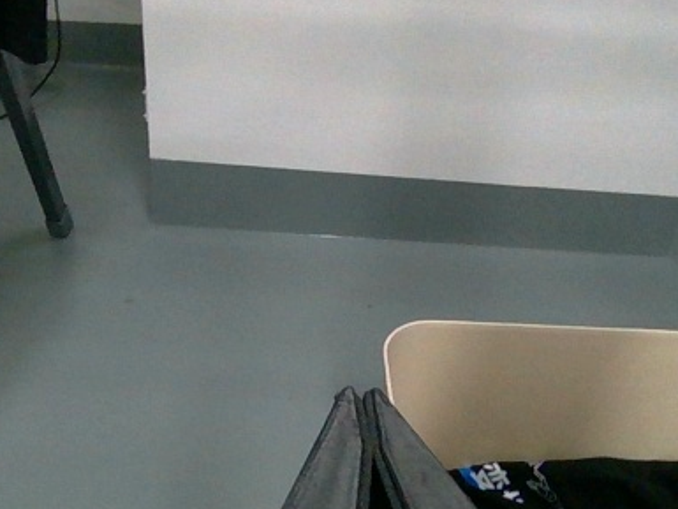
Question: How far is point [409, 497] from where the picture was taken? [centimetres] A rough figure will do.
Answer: 8

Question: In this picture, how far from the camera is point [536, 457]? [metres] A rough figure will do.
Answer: 0.75

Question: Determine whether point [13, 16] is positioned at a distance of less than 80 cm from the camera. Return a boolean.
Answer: True

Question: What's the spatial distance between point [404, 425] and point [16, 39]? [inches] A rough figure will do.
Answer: 22

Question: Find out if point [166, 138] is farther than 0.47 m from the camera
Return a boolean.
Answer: True

